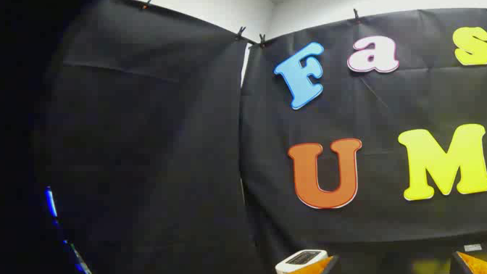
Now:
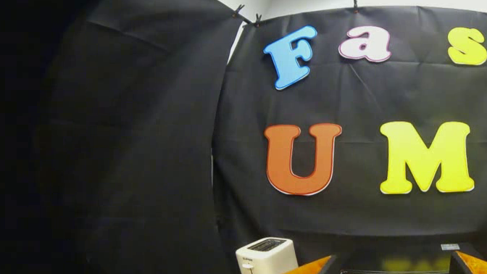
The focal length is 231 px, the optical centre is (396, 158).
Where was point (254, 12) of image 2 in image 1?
[257, 33]
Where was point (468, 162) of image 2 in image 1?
[486, 162]
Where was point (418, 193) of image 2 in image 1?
[440, 197]
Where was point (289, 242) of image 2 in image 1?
[324, 253]
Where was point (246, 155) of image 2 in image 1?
[273, 175]
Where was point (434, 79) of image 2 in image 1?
[444, 83]
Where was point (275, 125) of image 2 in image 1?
[297, 144]
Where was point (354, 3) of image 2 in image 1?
[355, 13]
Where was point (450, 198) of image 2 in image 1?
[471, 199]
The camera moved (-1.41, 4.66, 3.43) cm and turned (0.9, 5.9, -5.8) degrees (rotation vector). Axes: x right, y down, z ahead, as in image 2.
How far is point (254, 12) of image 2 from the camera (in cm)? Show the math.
Same point in image 1: (257, 33)
Lens distortion: too large to triangulate
Depth ≈ 88.3 cm
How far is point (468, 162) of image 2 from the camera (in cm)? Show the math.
Same point in image 1: (486, 162)
Lens distortion: too large to triangulate
Depth ≈ 81.1 cm
